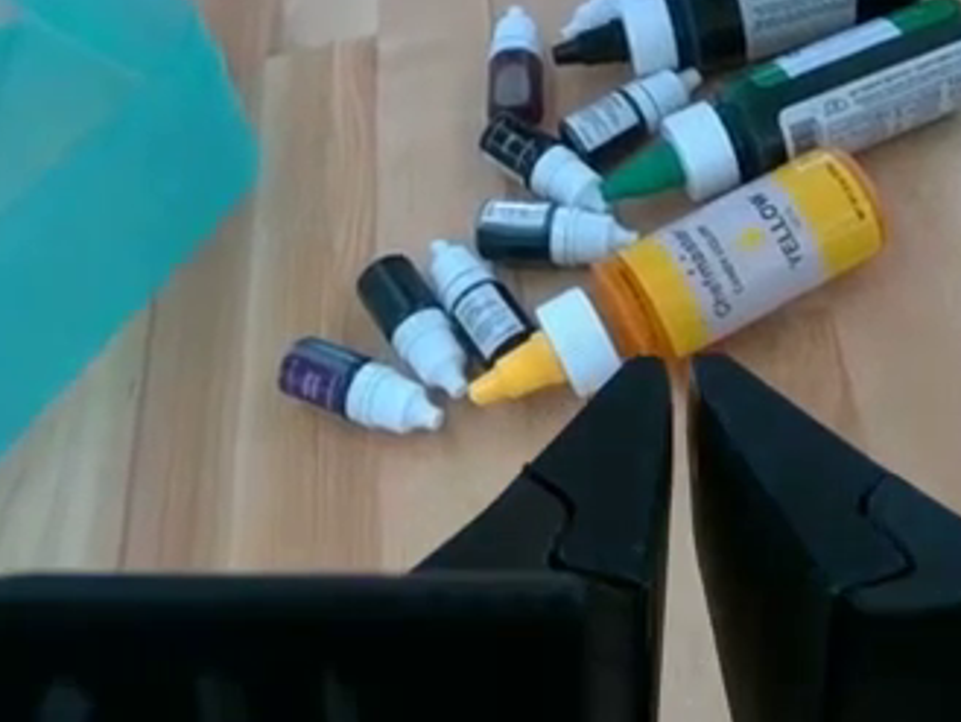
- Can you tell me the distance from the gripper's fingers to the yellow bottle at x=737, y=258?
A: 142 mm
B: 248 mm
- A
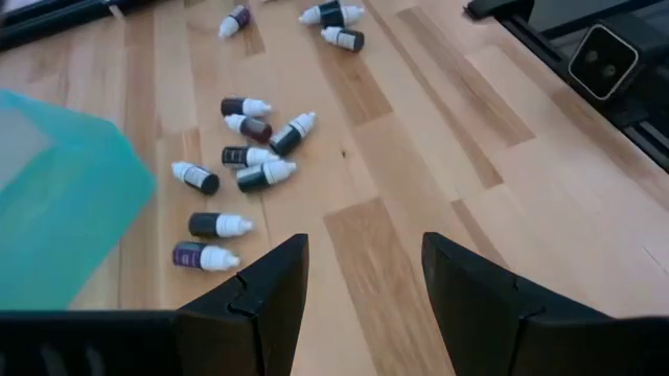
- Can you tell me the distance from the gripper's fingers to the narrow white cap?
A: 162 mm
B: 83 mm
C: 314 mm
- A
